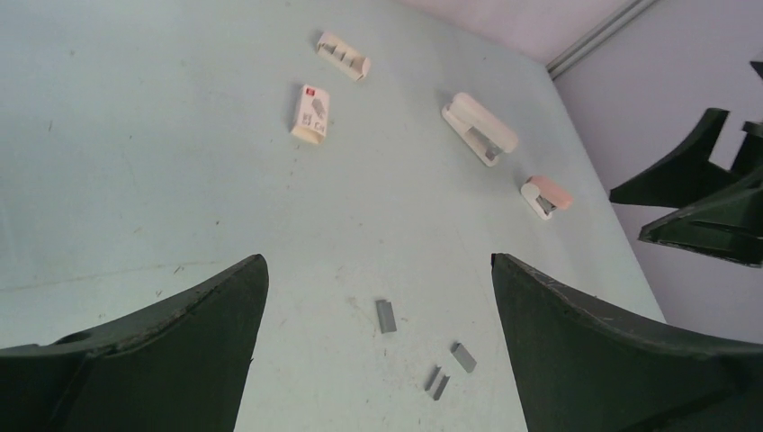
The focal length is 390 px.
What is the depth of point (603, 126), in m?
0.780
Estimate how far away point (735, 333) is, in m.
0.624
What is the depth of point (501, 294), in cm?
13.9
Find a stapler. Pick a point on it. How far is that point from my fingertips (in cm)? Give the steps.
Where the fingertips would meet: pixel (379, 263), depth ~ 14.9 cm
Stapler: pixel (486, 134), depth ~ 50.6 cm
Forward = object depth - fingertip depth = 50.6 - 14.9 = 35.7 cm
Right of the fingertips ~ 13.6 cm
Down from the fingertips ~ -12.6 cm
Straight-line distance = sqrt(forward**2 + right**2 + down**2) = sqrt(35.7**2 + 13.6**2 + (-12.6)**2) = 40.2 cm
